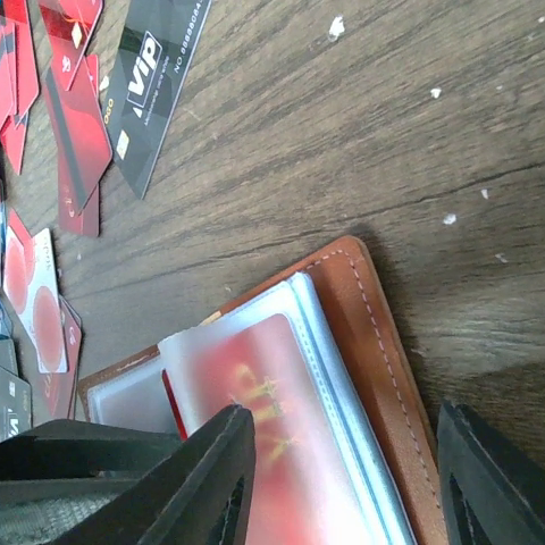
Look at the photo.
Q: Moving rightward in the image from the red VIP credit card at pixel 75,116, is the gripper heading toward or away from the black VIP card at pixel 161,33? Format: JSON
A: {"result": "toward"}
Q: For the quickest grab of the black VIP card at pixel 161,33, should the gripper parked at the left or right edge of the picture be used? Format: JSON
A: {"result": "left"}
Q: If you swept your gaze across the photo from one side edge to the other, which edge, left or right, should you start from to reach the red VIP credit card at pixel 75,116 as early as possible? Format: JSON
A: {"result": "left"}
Q: Compared with the red VIP credit card at pixel 75,116, does the black VIP card at pixel 161,33 have more room between it and the photo's top edge? Format: JSON
A: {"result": "no"}
